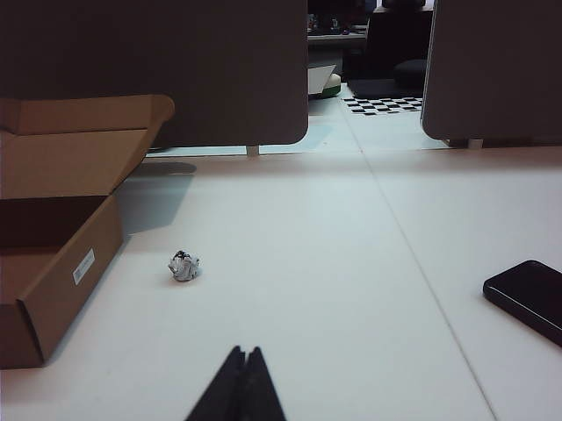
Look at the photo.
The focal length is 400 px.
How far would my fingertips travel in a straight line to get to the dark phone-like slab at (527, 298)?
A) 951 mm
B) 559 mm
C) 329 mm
C
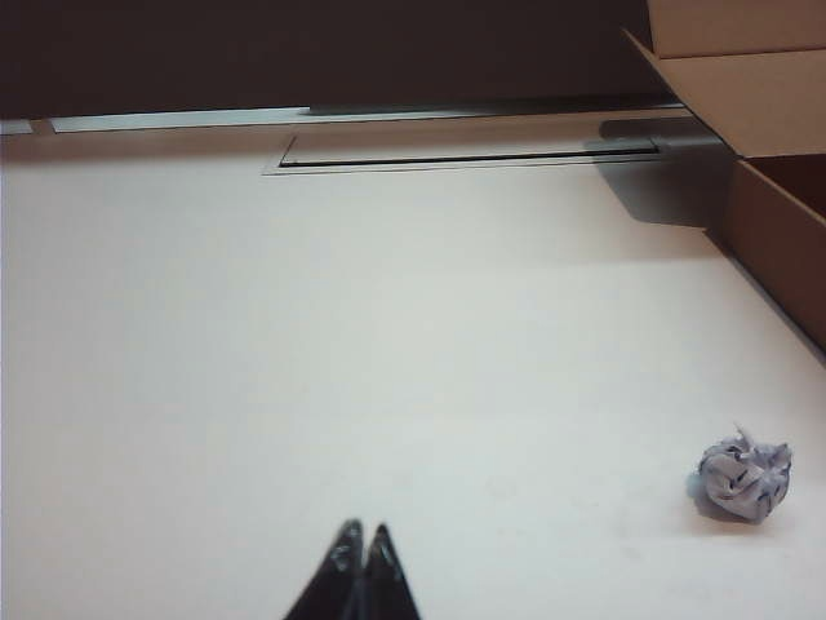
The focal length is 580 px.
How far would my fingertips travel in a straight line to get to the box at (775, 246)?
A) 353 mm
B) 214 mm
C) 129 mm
A
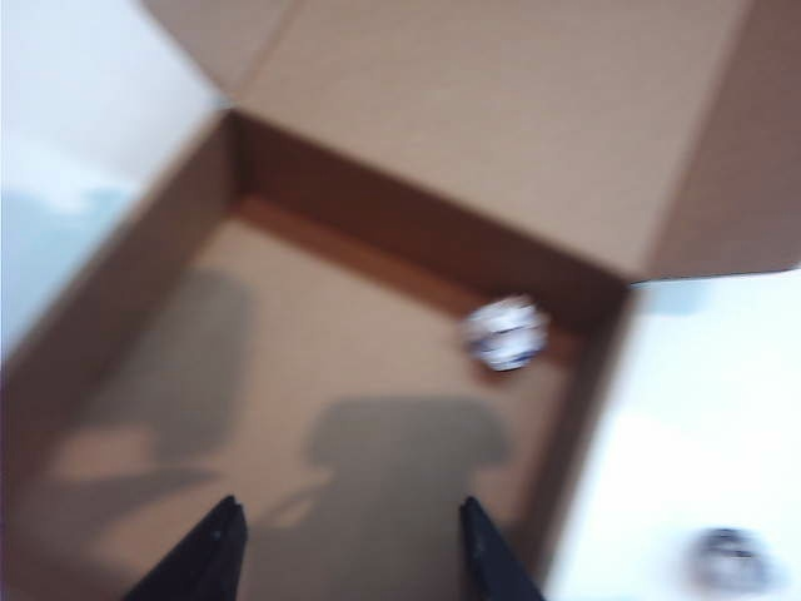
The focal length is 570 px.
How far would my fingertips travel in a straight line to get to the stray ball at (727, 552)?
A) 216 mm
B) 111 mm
A
